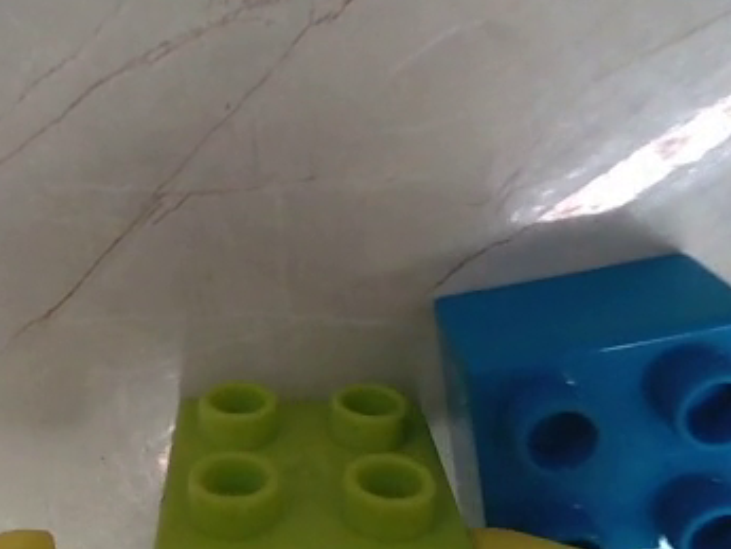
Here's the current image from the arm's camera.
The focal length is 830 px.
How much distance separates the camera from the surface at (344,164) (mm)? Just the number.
98
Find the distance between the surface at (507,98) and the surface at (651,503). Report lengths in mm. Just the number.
47
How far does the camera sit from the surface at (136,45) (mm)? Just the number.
90
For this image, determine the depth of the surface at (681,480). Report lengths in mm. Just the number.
95
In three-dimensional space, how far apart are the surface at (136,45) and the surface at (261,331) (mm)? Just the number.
38
